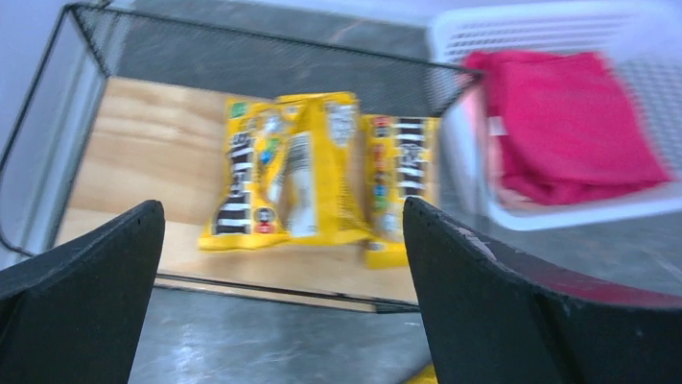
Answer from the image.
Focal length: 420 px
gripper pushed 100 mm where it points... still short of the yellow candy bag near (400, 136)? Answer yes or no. yes
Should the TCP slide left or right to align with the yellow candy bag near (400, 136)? Looks like right.
